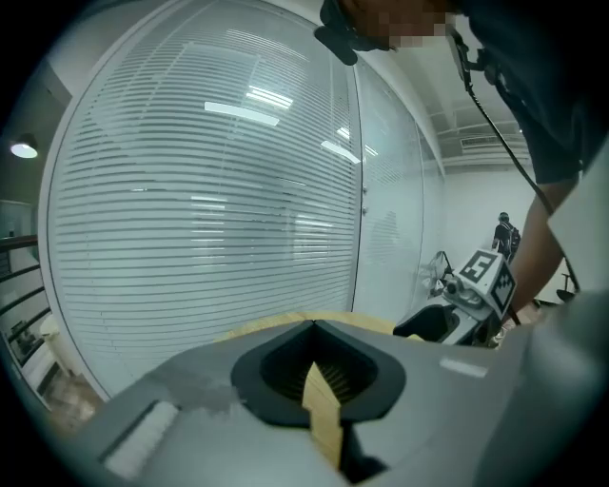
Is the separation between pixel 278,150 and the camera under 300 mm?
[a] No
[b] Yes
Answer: a
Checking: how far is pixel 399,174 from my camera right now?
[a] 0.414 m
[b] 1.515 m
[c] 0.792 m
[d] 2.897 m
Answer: c
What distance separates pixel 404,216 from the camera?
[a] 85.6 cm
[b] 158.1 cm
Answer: a
